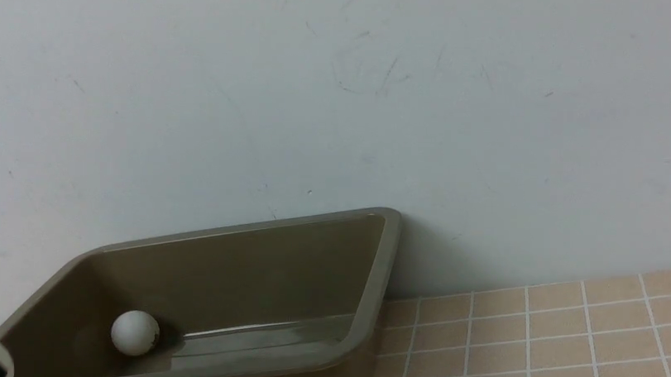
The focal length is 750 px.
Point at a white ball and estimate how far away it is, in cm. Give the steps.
Pixel: (136, 330)
Opposite edges: (119, 317), (151, 349)
Apparent size = √((151 − 119)² + (349 − 317)²) = 45 px
Actual size ≈ 3.8 cm
Distance from the camera = focal length × actual size / apparent size = 750 × 3.8 / 45 = 63.3 cm
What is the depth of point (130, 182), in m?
0.662
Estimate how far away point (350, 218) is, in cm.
63.2
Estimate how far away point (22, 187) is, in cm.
67.9
